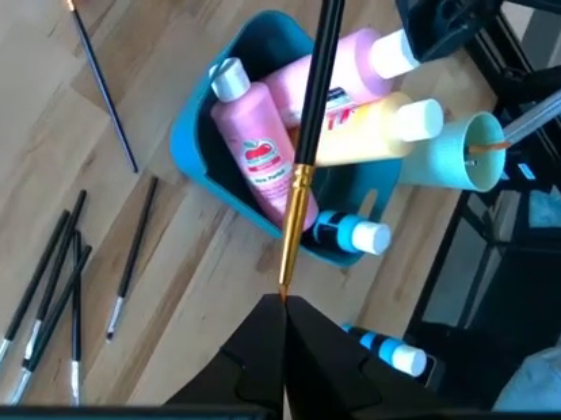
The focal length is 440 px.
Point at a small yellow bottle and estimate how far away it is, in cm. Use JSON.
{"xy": [370, 133], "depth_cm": 33.4}
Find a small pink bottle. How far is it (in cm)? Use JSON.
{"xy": [244, 113], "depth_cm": 33.1}
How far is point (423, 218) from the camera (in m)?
0.580
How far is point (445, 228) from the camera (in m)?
0.608
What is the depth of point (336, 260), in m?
0.397
